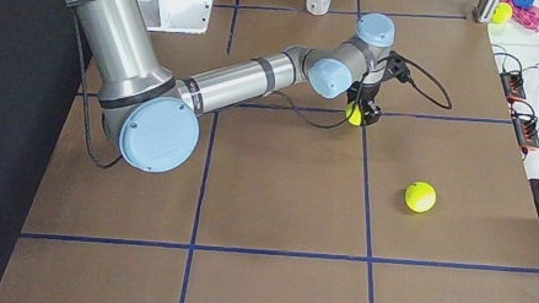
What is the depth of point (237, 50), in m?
1.368
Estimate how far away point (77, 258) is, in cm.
100.7
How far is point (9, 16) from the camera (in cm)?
106.0
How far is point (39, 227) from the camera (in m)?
1.047
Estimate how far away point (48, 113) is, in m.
1.304
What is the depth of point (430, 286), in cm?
97.2
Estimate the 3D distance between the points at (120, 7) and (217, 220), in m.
0.592
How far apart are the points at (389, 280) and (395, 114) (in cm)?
44.7
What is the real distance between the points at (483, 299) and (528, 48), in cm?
92.6
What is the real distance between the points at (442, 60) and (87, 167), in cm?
103.1
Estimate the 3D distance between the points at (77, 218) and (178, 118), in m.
0.562
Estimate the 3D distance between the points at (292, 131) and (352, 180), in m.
0.204
